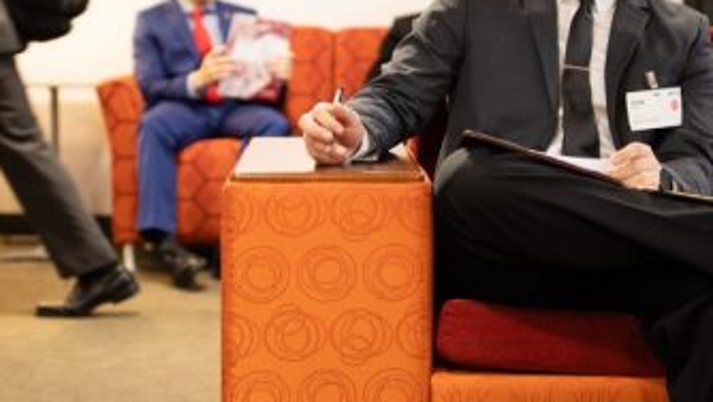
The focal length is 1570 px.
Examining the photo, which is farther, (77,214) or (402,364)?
(77,214)

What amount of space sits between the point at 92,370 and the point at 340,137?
1.74 meters

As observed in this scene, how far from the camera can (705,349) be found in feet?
6.67

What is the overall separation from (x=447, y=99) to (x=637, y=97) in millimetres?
333

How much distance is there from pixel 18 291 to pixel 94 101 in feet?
5.06

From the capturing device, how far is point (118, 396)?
11.5ft

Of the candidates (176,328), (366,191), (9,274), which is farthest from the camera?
(9,274)

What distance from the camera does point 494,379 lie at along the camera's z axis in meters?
2.18

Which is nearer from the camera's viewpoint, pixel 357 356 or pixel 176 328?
pixel 357 356

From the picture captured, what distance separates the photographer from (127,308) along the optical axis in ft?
15.7

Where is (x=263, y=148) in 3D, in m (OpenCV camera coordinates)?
(-0.15, -0.08, 2.56)

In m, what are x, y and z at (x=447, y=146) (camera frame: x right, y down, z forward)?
(0.14, -0.08, 2.47)

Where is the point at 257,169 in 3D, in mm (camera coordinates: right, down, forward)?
(-138, -43, 2192)

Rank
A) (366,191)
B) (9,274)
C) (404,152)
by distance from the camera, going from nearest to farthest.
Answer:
(366,191), (404,152), (9,274)

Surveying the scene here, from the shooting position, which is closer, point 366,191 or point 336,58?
point 366,191

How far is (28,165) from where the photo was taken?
4.35 m

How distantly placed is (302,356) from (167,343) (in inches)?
82.0

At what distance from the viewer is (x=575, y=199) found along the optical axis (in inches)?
82.9

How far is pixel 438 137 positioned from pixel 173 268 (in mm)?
2746

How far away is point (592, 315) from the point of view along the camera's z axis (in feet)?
7.27

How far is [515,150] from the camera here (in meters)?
2.14

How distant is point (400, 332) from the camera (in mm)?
2152

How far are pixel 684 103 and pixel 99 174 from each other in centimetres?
431
